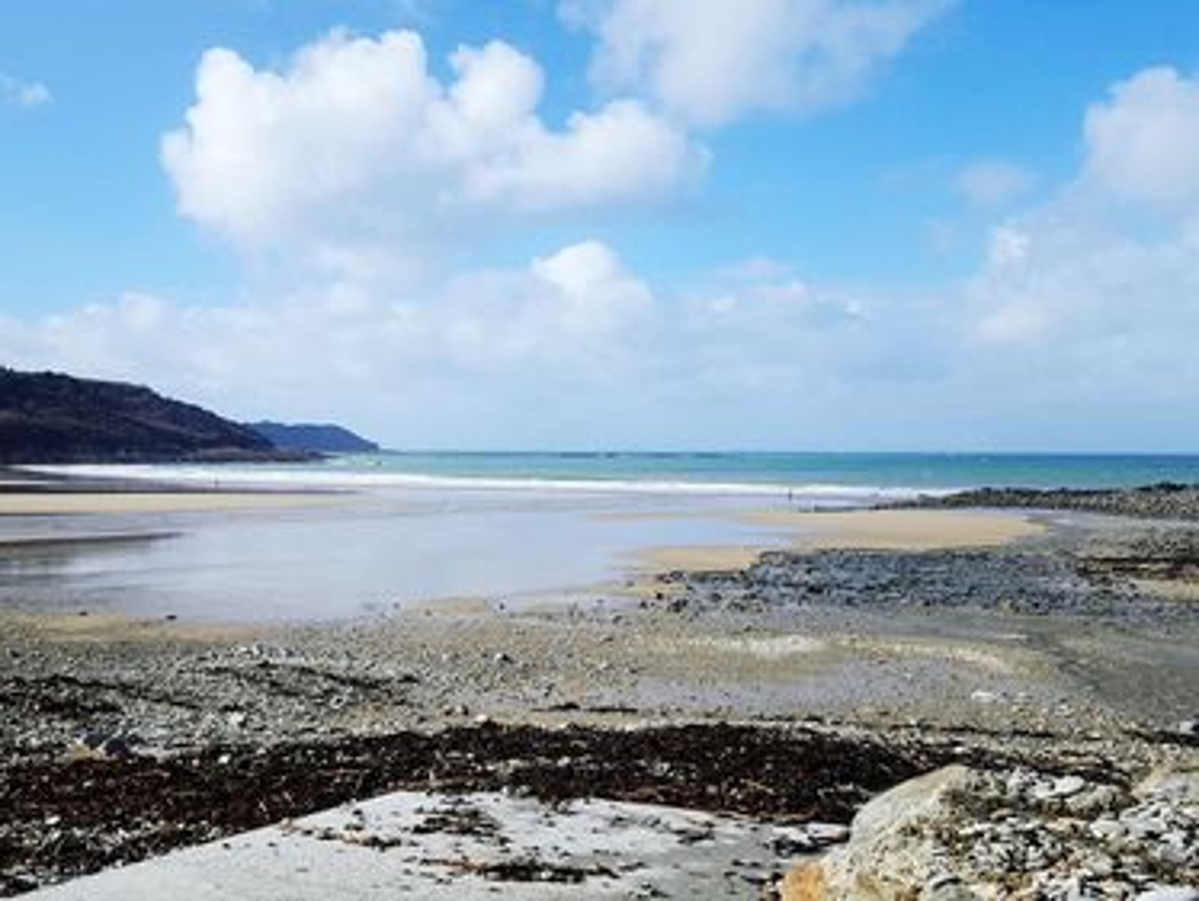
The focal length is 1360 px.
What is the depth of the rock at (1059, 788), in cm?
666.0
